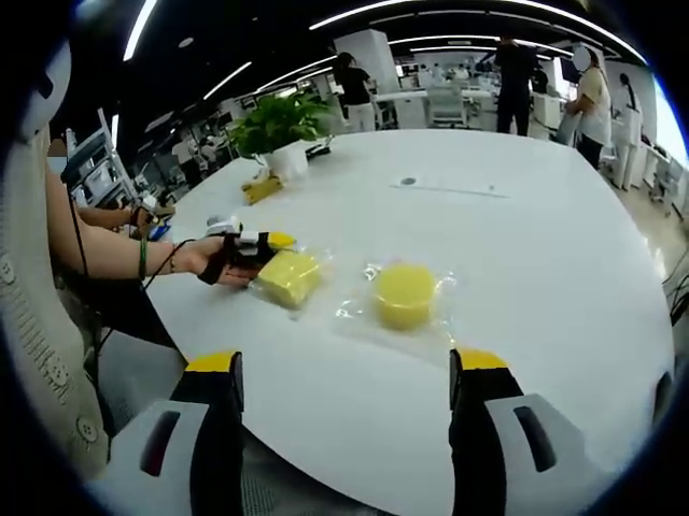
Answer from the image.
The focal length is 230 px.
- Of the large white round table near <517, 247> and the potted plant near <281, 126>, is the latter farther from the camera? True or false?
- True
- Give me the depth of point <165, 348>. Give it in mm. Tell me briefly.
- Point <165, 348> appears at a camera distance of 308 millimeters.
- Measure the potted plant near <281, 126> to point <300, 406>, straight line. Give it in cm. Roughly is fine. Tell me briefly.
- The actual distance between the potted plant near <281, 126> and point <300, 406> is close to 73 centimeters.
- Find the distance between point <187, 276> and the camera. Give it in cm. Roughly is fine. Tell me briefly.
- The distance between the lens and point <187, 276> is 50 centimeters.
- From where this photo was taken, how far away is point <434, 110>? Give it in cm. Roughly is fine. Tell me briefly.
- The distance from the camera to point <434, 110> is 245 centimeters.
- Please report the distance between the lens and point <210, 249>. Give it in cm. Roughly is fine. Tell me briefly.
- The range from the camera to point <210, 249> is 36 centimeters.
